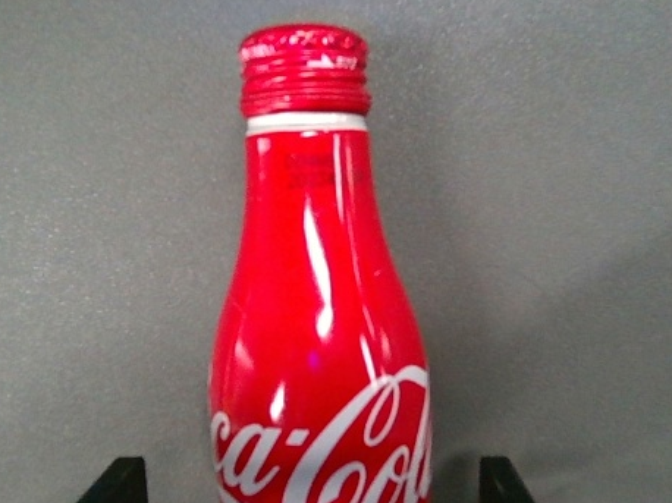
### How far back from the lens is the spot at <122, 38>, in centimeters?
approximately 15.2 cm

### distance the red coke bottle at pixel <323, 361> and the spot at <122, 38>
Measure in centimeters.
approximately 10.5 cm

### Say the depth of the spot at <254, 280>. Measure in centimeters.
approximately 11.4 cm

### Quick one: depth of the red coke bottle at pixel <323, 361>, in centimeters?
approximately 10.7 cm

